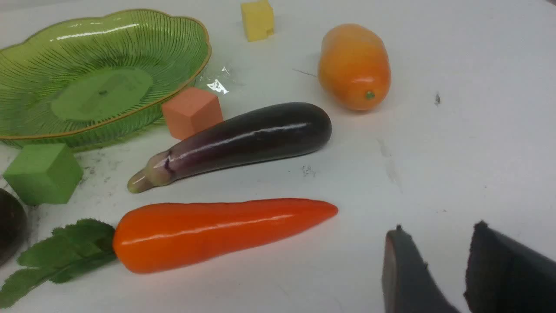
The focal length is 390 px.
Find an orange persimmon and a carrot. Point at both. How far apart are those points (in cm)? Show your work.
Orange persimmon: pixel (354, 63), depth ≈ 33.7 cm
Carrot: pixel (170, 235), depth ≈ 24.8 cm
Gap across the image ≈ 18.5 cm
Depth gap = 33.7 − 24.8 = 8.9 cm
Total distance = √(gap across the image² + depth gap²) = √(18.5² + 8.9²) = 20.5 cm
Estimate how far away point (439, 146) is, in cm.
33.2
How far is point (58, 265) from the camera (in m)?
0.234
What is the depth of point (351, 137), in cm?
34.9
